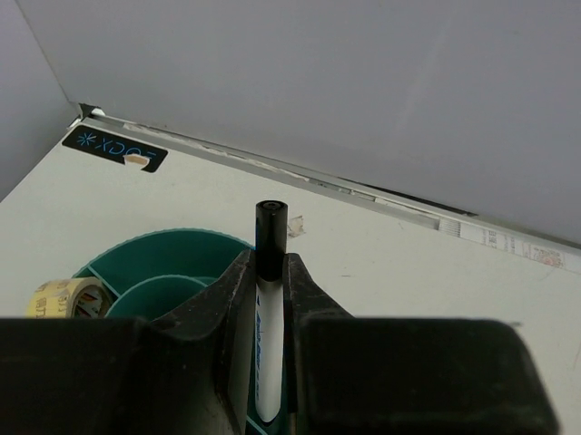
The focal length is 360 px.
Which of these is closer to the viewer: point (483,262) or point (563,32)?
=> point (563,32)
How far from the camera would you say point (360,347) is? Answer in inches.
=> 1.3
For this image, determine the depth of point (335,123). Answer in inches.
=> 14.1
